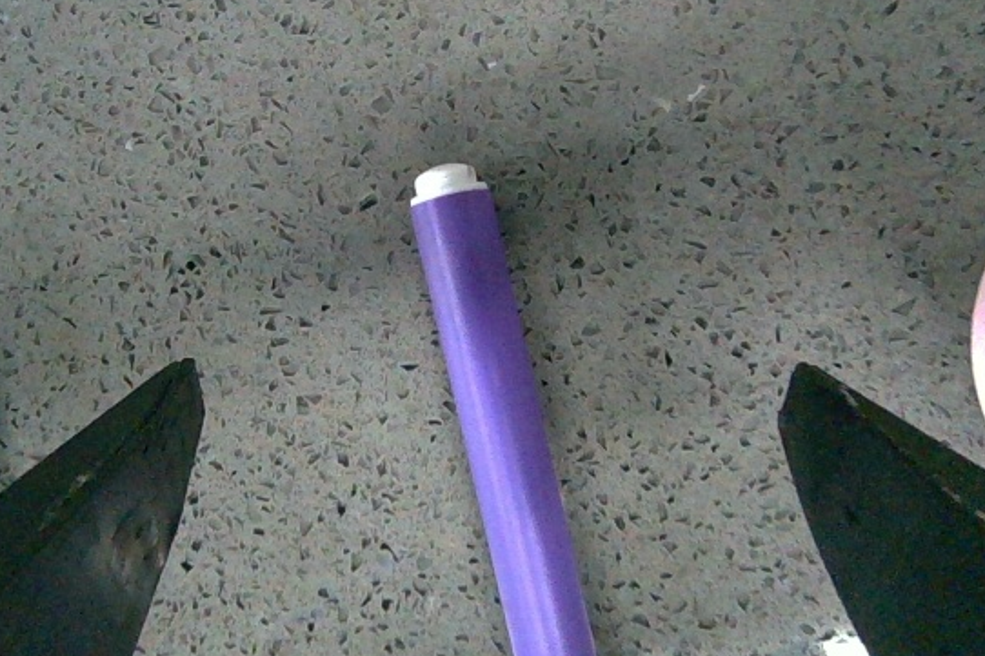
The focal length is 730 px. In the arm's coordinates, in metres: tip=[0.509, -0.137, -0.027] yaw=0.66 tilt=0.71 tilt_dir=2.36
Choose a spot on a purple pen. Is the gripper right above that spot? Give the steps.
Purple pen: pixel (457, 224)
Where the gripper would land: (481, 387)
Error right in the image ≈ -0.005 m
Error up in the image ≈ 0.029 m
Image right, in the arm's axes = (cos(yaw), sin(yaw)) = (cos(0.66), sin(0.66)) = (0.790, 0.613)
Image up, in the arm's axes = (-sin(yaw), cos(yaw)) = (-0.613, 0.790)
Move = error right × image right + error up × image up = -0.005 × (0.790, 0.613) + 0.029 × (-0.613, 0.790) = (-0.022, 0.020) m
Target = tip + move = (0.509, -0.137) + (-0.022, 0.020) = (0.487, -0.117) m
Distance to move = √((-0.022)² + 0.020²) = 0.030 m
Lined up (within 0.02 m)? 0.030 ≥ 0.02, so no
